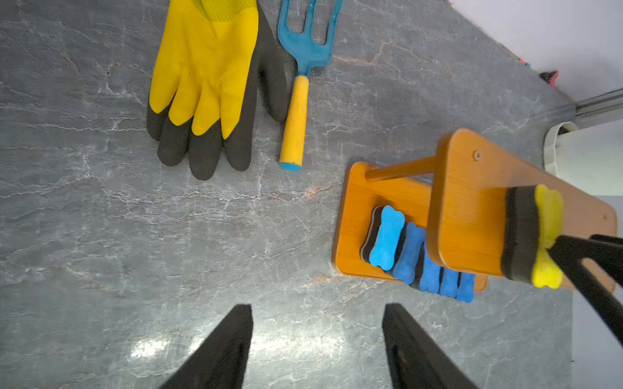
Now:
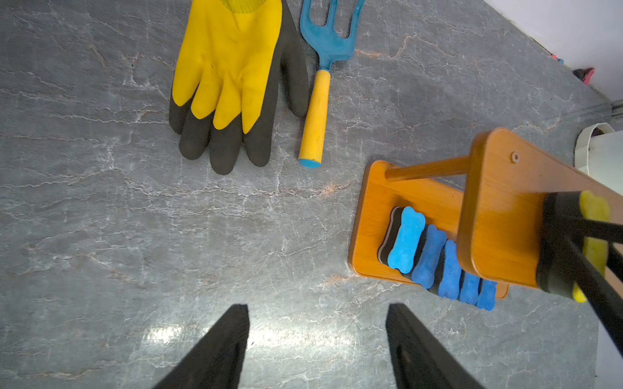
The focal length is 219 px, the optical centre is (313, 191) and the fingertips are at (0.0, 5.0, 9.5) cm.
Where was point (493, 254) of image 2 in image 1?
[461, 247]
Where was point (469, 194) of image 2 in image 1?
[435, 192]
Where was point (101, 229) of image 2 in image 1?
[77, 238]
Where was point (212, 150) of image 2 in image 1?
[191, 155]
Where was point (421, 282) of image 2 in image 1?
[403, 278]
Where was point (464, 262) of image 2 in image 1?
[433, 255]
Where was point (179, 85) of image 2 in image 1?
[157, 92]
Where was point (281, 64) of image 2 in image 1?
[260, 71]
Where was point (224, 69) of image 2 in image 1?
[202, 76]
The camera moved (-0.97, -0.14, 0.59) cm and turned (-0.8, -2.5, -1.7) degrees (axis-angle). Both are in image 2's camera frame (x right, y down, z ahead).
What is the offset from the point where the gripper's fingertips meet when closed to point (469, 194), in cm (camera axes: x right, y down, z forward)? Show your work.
Match in image 1: (435, 192)
Lens distortion: small
Corrected for the turn = (435, 192) rotated by (0.8, 2.5, 1.7) degrees = (448, 193)
Parallax in x = 448 - 469 = -21 px
Pixels from centre = 448 - 313 = 135 px
Depth = (focal length * move right - pixels from centre * move ahead) / parallax = (219 * (-0.97) - 135 * 0.59) / (-21) = (-212.43 - 79.65) / (-21) = -292.08 / (-21) = 13.9 cm
Right of the camera = (x - centre x) * depth / focal length = (469 - 313) * 13.9 / 219 = 9.9 cm
Down from the camera = (y - centre y) * depth / focal length = (194 - 191) * 13.9 / 219 = 0.2 cm
Offset = (right, down, depth) - fingertips = (9.9, 0.2, 13.9) - (0.0, 5.0, 9.5) = (9.9, -4.8, 4.4) cm
Is that point where the fingertips would close? no
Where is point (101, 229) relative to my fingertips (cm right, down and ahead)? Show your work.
Match in image 1: (77, 238)
Lens distortion: small
Corrected for the turn = (77, 238) rotated by (0.8, 2.5, 1.7) degrees = (96, 226)
Parallax in x = 96 - 101 = -5 px, too small to triangulate
Depth by eye ~ 18.6 cm
Right of the camera ~ -18.1 cm
Down from the camera ~ 3.0 cm
Offset = (right, down, depth) - fingertips = (-18.1, 3.0, 18.6) - (0.0, 5.0, 9.5) = (-18.1, -2.0, 9.1) cm
Is that point where the fingertips would close? no
